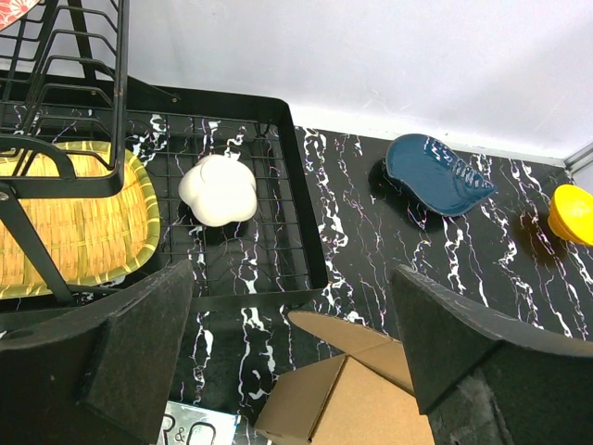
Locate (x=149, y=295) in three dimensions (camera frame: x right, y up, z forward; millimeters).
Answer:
(-42, -20, 103)

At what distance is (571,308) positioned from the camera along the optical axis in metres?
0.588

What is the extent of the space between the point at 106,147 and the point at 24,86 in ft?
0.437

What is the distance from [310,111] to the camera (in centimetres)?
59.9

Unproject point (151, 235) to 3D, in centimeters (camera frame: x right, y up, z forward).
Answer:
(-15.0, -1.0, 36.9)

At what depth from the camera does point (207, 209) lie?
1.386 feet

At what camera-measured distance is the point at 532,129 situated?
712 mm

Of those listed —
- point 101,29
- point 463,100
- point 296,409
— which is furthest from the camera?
point 463,100

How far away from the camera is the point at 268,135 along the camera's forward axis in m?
0.560

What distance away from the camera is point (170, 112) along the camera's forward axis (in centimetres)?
49.9

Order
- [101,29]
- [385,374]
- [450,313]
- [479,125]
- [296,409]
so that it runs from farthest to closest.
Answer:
[479,125], [101,29], [296,409], [385,374], [450,313]

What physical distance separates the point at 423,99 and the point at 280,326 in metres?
0.445

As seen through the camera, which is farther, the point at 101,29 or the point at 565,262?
the point at 565,262

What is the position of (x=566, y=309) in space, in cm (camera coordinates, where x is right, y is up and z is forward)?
(43.9, -13.6, 58.3)

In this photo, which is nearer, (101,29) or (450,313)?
(450,313)

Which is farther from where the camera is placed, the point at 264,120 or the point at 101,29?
the point at 264,120

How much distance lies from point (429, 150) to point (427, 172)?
0.043m

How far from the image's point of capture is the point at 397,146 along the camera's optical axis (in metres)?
0.603

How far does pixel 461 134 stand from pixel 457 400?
709 millimetres

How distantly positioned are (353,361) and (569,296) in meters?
0.549

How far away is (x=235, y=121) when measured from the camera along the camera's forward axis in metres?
0.557

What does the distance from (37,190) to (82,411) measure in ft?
0.479

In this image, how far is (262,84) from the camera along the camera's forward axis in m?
0.551
